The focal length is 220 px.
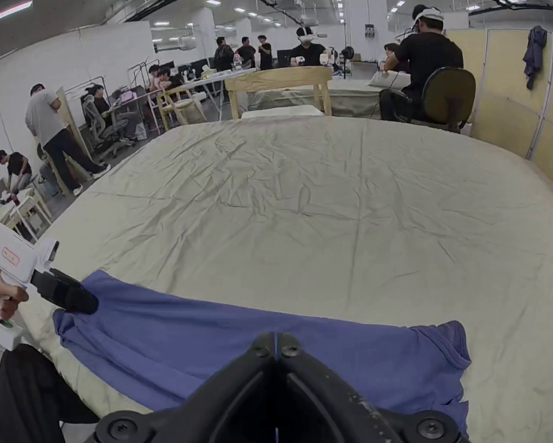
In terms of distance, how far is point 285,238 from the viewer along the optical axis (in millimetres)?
368

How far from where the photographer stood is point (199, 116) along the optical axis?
3.33 m

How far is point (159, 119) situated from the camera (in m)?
3.12

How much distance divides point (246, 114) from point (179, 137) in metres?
0.46

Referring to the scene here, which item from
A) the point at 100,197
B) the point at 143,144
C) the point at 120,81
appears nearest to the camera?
the point at 100,197

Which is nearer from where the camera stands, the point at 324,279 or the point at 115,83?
the point at 324,279

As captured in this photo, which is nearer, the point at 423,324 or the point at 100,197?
the point at 423,324

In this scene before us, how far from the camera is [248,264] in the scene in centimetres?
33.7

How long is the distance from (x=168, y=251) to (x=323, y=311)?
0.29 meters

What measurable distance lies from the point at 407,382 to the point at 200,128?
119.1cm

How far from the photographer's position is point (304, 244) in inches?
13.86

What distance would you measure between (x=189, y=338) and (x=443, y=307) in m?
0.34

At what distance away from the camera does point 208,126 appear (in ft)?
3.36

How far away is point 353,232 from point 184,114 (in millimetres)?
3468

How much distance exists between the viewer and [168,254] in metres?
0.38

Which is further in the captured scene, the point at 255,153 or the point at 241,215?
the point at 255,153

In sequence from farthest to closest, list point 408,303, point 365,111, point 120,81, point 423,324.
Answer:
point 120,81 → point 365,111 → point 408,303 → point 423,324

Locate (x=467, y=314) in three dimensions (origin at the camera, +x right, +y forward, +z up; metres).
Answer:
(0.260, 0.211, -0.121)

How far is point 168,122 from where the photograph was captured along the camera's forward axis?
3.08 m

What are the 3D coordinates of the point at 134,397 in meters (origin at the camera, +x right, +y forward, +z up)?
(-0.176, 0.176, -0.209)

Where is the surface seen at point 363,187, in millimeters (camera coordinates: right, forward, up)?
(186, 455, 74)

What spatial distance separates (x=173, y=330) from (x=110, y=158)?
12.387 feet

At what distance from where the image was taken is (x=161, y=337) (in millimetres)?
239
